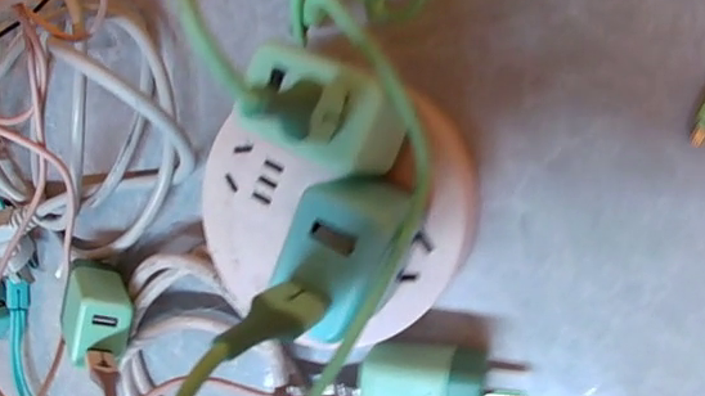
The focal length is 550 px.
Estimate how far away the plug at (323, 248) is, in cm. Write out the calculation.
Real span ~ 2.6 cm
Edges: (288, 233), (378, 273)
Span in the image = sqrt((378 - 288)**2 + (273 - 233)**2) = 98 px
Distance from the camera = focal length * real span / span in the image = 550 * 2.6 / 98 = 14.6 cm
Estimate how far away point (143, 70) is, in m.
0.254
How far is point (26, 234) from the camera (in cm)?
27.7
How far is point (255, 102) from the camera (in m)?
0.141
